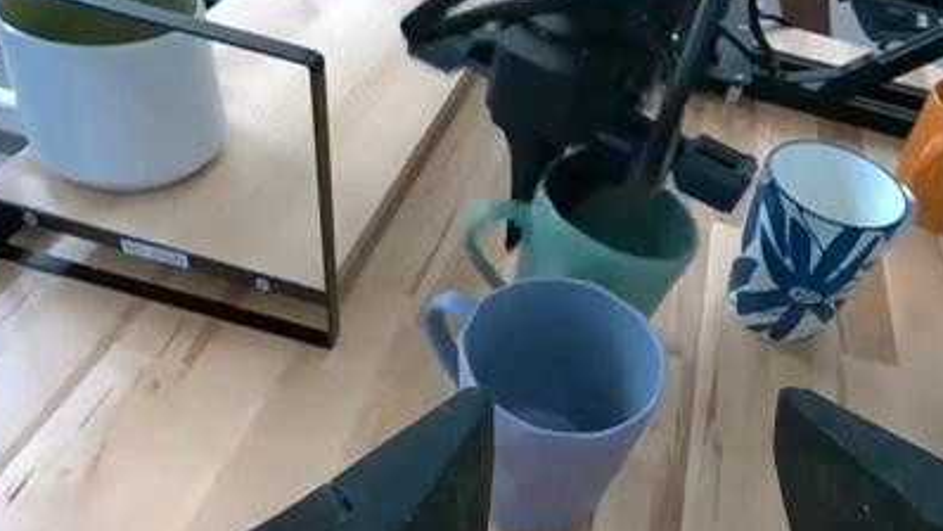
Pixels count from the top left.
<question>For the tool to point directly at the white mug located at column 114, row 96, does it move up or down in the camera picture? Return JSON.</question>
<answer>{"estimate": "up"}</answer>
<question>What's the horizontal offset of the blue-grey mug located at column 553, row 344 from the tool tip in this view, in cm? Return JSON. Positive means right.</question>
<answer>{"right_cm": -2.2}</answer>
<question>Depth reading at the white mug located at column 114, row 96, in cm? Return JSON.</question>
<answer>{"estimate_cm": 37.0}</answer>
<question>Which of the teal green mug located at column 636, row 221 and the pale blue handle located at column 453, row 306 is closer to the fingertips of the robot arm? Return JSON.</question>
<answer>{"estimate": "pale blue handle"}</answer>
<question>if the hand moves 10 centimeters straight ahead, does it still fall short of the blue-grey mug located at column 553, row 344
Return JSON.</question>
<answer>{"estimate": true}</answer>
